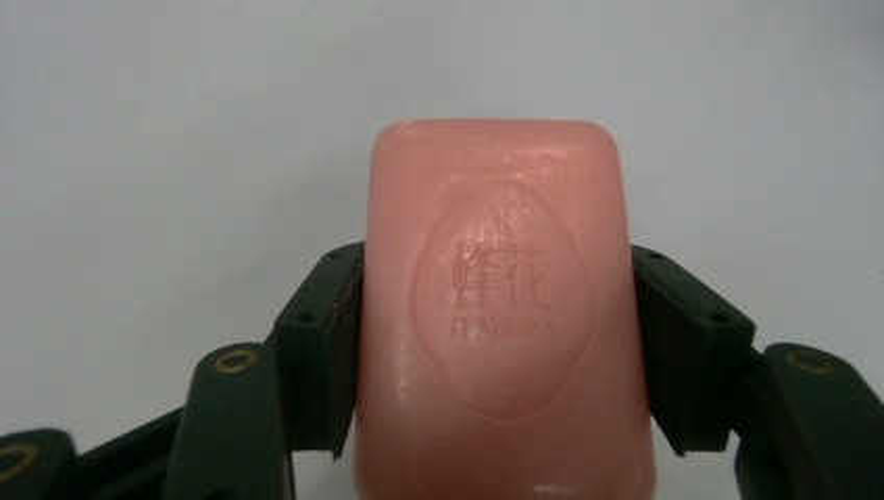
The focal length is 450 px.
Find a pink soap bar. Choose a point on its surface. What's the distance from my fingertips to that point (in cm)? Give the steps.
Where the fingertips would meet: pixel (480, 280), depth ≈ 11.4 cm
Pink soap bar: pixel (501, 401), depth ≈ 7.5 cm
Forward = object depth - fingertip depth = 7.5 - 11.4 = -3.9 cm
Right of the fingertips ≈ 0.0 cm
Down from the fingertips ≈ 1.8 cm
Distance = √(forward² + right² + down²) = √((-3.9)² + 0.0² + 1.8²) = 4.3 cm
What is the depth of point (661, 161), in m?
0.15
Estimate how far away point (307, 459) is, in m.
0.11
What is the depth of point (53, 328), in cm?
13.5
